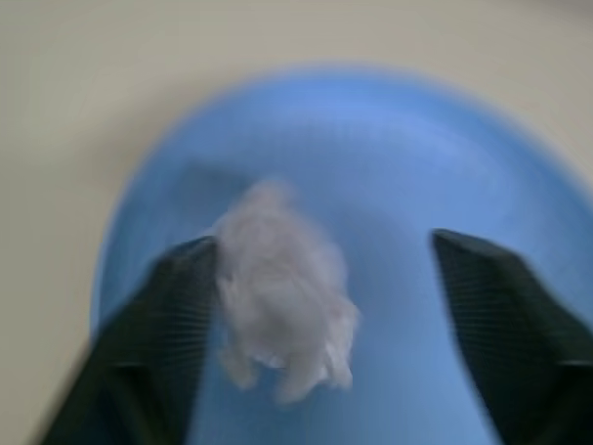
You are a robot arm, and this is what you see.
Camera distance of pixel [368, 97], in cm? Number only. 19.0
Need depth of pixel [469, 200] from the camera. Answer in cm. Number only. 18.9
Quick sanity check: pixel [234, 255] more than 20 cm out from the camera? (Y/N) N
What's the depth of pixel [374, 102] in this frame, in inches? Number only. 7.5
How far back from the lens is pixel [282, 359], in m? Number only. 0.094
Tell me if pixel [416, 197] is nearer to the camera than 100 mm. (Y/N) N
